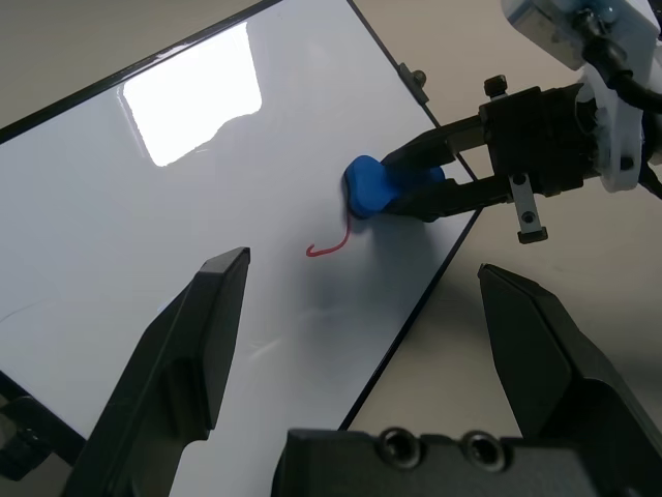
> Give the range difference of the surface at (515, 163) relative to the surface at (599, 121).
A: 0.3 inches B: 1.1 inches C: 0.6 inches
B
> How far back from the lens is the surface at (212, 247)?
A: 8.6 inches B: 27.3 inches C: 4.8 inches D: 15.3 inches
A
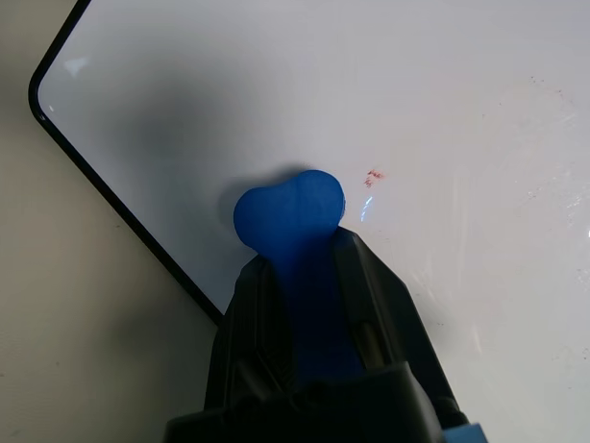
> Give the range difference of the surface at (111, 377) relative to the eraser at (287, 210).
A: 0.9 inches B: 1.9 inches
B
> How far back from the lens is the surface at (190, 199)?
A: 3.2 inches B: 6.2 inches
B
